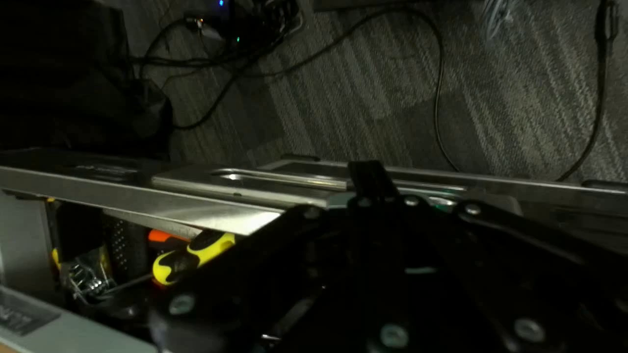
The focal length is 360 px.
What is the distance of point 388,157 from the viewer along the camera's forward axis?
1.129 metres

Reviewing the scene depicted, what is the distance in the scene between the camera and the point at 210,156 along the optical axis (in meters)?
1.413

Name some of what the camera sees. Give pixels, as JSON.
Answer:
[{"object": "yellow-and-black handled screwdriver", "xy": [192, 257]}]
